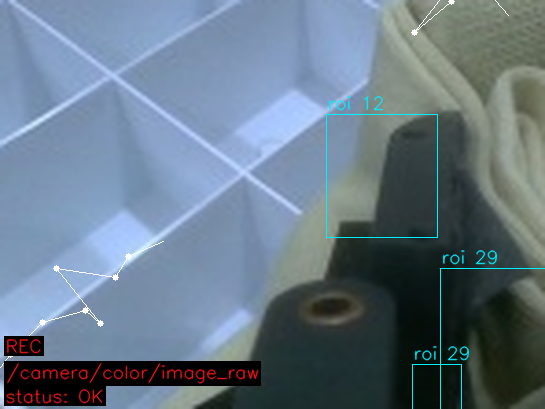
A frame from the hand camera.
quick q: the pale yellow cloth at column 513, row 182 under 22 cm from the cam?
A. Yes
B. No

A

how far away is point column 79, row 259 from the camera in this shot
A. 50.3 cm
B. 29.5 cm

B

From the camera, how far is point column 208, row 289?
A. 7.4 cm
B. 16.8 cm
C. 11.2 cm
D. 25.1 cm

D

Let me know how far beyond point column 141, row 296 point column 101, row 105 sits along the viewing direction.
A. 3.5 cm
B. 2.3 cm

A

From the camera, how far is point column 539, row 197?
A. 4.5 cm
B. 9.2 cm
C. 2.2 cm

B

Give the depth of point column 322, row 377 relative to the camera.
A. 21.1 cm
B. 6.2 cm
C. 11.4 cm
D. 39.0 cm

B

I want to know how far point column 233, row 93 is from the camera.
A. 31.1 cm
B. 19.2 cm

A

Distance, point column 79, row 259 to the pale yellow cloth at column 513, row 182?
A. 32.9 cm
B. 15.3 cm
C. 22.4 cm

C

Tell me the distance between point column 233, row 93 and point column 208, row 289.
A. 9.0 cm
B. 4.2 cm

A

